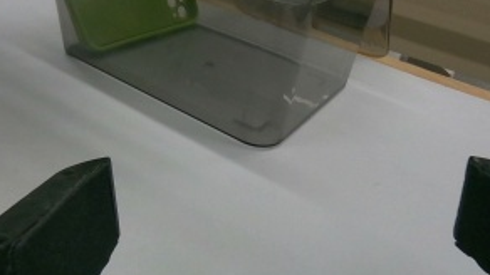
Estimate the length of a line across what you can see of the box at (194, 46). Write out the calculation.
True size: about 34.0 cm
Endpoints: (66, 46), (386, 46)
Apparent size = 386 - 66 = 320 px
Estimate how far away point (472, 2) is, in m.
1.187
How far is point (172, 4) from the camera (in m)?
0.232
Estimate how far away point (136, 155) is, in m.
0.227
